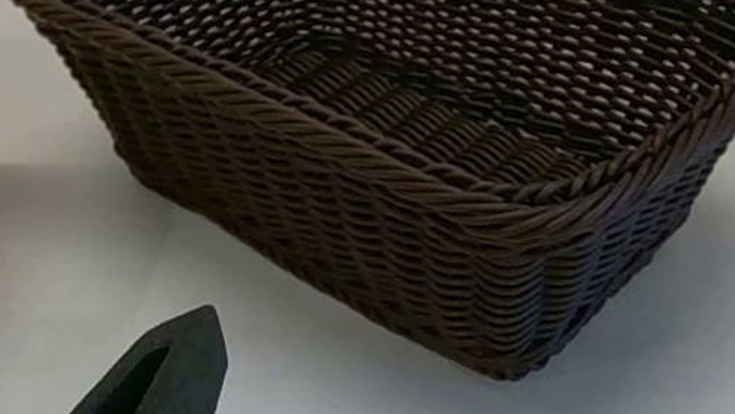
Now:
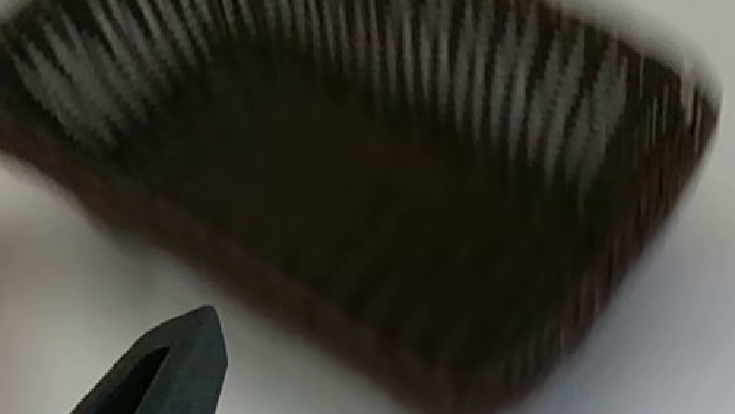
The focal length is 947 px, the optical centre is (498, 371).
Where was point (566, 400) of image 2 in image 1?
[625, 346]
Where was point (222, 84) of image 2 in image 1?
[281, 70]
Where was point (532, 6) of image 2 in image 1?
out of view
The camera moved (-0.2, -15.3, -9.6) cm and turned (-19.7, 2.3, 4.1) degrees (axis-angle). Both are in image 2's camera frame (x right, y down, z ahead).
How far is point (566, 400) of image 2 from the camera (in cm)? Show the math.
Match in image 1: (625, 346)
Lens distortion: small
Corrected for the turn = (625, 346) rotated by (19.7, -2.3, -4.1) degrees = (580, -4)
Parallax in y = -4 - 400 = -404 px
Pixels from centre = -4 - 371 = -375 px
Depth = (focal length × move down - pixels from centre × move ahead) / parallax = (947 × (-15.3) - (-375) × (-9.6)) / (-404) = (-14489.1 - 3600) / (-404) = -18089.1 / (-404) = 44.8 cm
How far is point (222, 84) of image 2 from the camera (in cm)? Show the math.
Match in image 1: (281, 70)
Lens distortion: small
Corrected for the turn = (281, 70) rotated by (19.7, -2.3, -4.1) degrees = (155, -335)
Parallax in y = -335 - 84 = -419 px
Pixels from centre = -335 - 371 = -706 px
Depth = (focal length × move down - pixels from centre × move ahead) / parallax = (947 × (-15.3) - (-706) × (-9.6)) / (-419) = (-14489.1 - 6777.6) / (-419) = -21266.7 / (-419) = 50.8 cm
